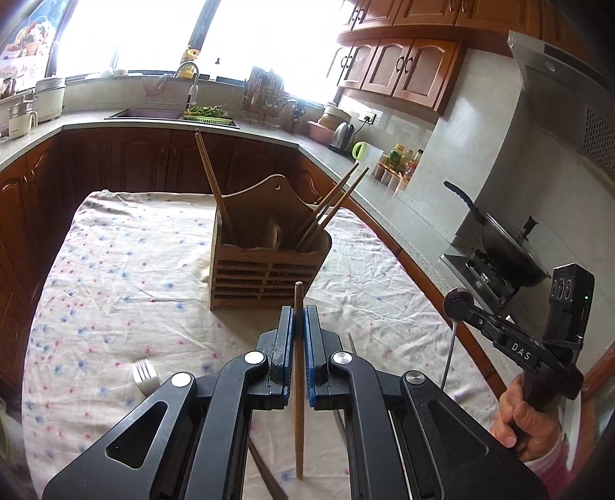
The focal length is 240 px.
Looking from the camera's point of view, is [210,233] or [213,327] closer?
[213,327]

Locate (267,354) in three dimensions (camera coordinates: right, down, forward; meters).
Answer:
(-0.011, 0.038, 0.082)

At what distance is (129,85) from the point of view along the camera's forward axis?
1028 mm

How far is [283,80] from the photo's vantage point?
4.352 ft

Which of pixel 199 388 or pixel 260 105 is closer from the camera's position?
pixel 199 388

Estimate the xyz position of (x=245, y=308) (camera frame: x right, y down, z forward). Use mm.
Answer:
(-75, 83, 342)

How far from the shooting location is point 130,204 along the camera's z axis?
43.6 cm

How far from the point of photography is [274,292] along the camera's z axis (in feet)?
1.093

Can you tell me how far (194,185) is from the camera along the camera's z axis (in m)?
1.237

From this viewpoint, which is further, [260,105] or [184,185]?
[260,105]

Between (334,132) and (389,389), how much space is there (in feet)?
5.568

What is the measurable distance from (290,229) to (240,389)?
0.285 meters

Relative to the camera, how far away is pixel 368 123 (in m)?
1.526

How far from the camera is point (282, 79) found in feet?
4.318

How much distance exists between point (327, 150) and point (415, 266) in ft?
3.451

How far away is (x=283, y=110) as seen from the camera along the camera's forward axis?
1447 mm

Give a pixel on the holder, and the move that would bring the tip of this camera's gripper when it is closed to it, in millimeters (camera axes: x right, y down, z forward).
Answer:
(265,269), offset (-39, -13, 168)

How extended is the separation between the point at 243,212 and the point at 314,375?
26.1 cm
